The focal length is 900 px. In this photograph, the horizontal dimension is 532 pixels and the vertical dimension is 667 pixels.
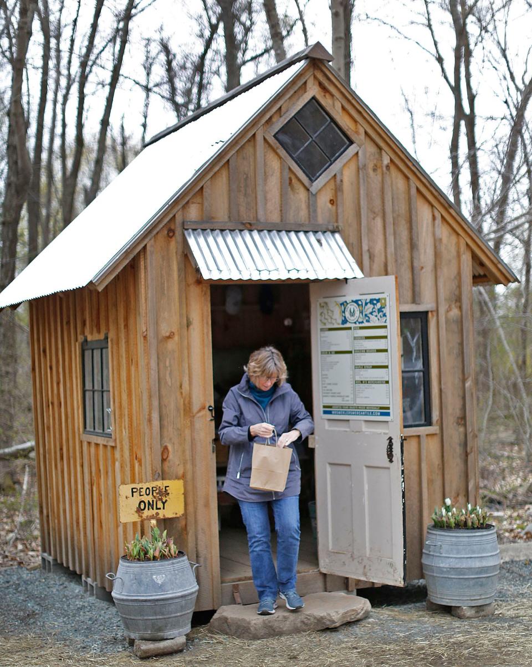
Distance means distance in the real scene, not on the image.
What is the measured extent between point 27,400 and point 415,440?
988 cm

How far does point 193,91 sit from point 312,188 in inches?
411

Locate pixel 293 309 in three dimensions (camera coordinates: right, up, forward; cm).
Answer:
(33, 29, 1071)

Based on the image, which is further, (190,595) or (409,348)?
(409,348)

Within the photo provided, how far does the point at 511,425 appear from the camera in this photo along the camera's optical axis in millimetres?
15992

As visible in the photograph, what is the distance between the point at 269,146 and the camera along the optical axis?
281 inches

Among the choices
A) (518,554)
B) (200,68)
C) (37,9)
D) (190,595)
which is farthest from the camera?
(200,68)

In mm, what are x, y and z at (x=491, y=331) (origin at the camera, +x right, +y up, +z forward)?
(3897, 43, 15570)

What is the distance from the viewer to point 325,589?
7.13 meters

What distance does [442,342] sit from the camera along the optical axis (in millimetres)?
7570

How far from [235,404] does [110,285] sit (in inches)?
59.2

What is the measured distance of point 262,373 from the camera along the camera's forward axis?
20.5ft

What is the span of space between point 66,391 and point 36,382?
1203 mm

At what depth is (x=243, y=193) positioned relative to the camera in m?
7.01

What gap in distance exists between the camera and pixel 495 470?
14.2m

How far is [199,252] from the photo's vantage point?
6.53 metres

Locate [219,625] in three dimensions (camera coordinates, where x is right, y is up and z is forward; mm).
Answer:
(-331, -2060, 6371)

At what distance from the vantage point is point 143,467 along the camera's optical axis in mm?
6508

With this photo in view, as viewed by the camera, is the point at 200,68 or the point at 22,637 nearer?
the point at 22,637

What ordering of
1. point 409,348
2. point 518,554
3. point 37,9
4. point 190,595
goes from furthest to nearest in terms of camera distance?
1. point 37,9
2. point 518,554
3. point 409,348
4. point 190,595

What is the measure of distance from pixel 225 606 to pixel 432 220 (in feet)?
11.8

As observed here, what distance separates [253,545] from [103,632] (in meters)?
1.38

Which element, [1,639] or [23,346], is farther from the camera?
[23,346]
